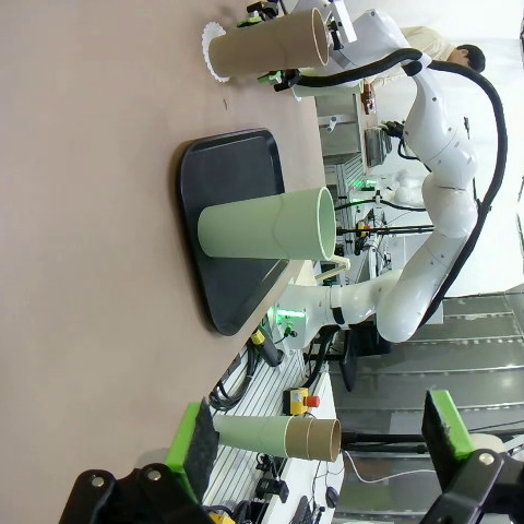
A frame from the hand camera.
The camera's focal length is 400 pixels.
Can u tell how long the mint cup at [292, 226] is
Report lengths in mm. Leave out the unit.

169

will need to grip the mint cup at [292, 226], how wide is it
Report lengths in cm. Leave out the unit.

7.0

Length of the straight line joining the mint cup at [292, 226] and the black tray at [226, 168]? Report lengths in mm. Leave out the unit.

206

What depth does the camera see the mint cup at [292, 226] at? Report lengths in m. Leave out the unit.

0.417

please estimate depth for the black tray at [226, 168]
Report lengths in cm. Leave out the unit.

56.0

